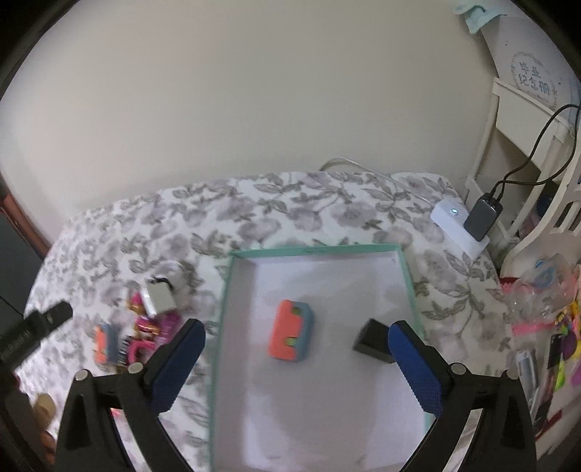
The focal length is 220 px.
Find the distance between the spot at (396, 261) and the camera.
Roughly 11.6 in.
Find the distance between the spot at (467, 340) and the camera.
Roughly 8.6 in.
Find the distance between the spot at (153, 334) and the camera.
Roughly 10.3 in.
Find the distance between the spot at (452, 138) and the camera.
Roughly 14.2 in.
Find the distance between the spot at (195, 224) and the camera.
Roughly 15.4 in.
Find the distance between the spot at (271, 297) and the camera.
Roughly 11.4 in.
